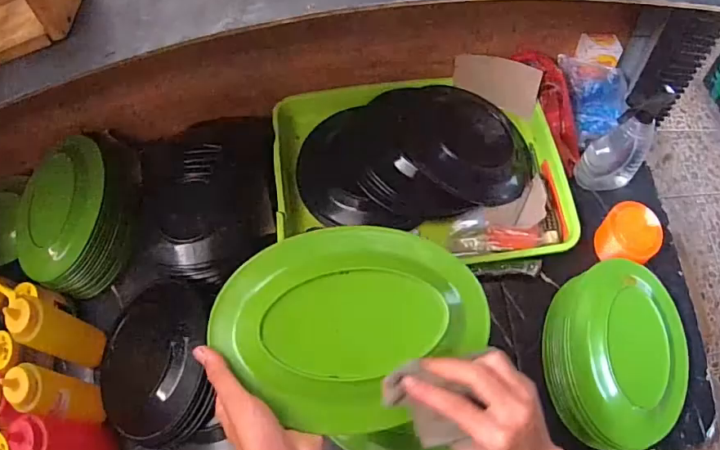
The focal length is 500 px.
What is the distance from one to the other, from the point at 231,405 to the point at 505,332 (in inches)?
15.67

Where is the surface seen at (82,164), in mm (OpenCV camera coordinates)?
(-410, -100, 660)

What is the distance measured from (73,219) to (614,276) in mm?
744

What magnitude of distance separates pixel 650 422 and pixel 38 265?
851 millimetres

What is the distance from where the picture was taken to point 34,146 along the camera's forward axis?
27.13 inches

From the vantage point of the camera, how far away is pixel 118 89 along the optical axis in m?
0.674

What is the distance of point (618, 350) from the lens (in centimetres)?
53.2

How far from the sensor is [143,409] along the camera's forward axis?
551 mm

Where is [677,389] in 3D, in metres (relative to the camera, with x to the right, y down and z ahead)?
(0.403, 0.198, 0.518)

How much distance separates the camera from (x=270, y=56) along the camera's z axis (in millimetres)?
647

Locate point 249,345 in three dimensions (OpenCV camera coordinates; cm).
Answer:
(-9.1, 9.6, 39.2)

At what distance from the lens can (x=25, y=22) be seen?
15.81 inches

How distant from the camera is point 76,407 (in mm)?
529

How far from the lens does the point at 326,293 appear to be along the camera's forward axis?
399 millimetres

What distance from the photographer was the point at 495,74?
897mm
